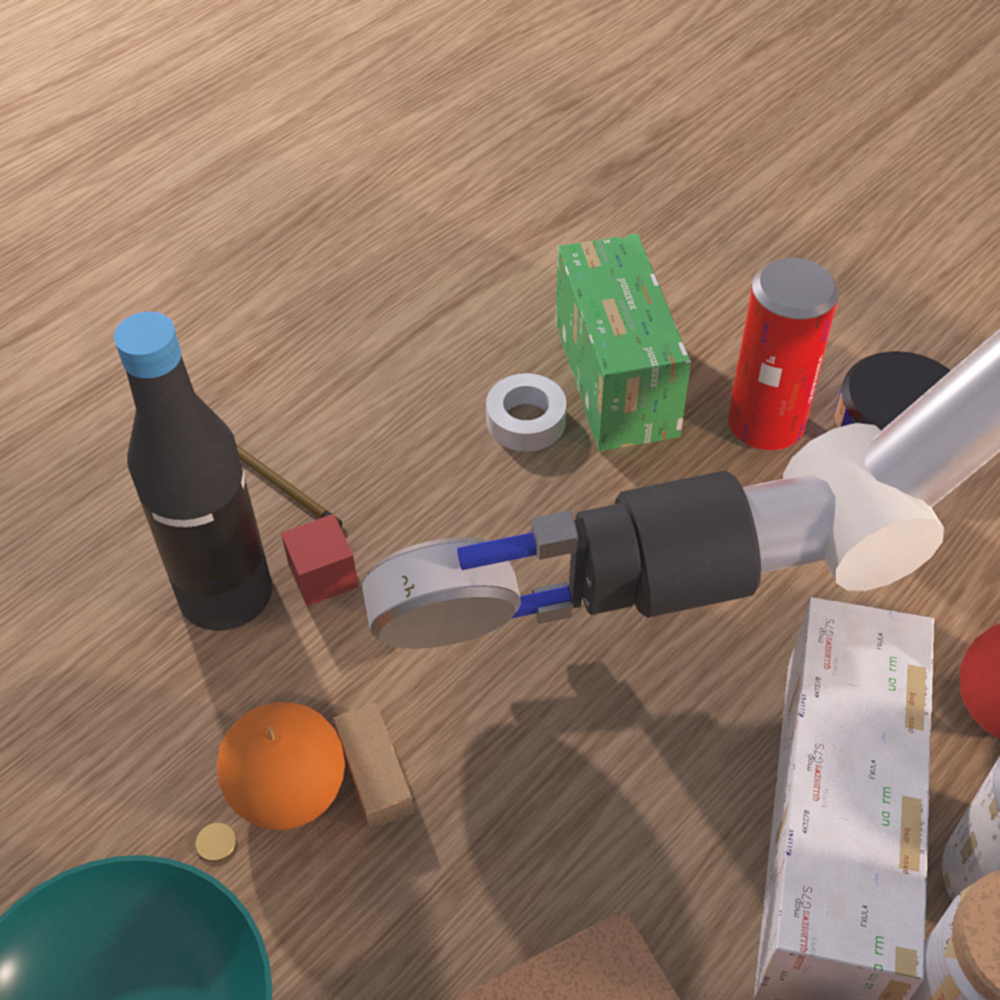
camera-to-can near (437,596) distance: 710 mm
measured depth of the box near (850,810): 676 mm
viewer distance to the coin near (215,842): 749 mm
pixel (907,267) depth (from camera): 1027 mm
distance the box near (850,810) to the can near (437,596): 236 mm
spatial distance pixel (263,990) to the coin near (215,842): 106 mm
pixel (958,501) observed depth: 890 mm
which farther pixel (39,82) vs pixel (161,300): pixel (39,82)
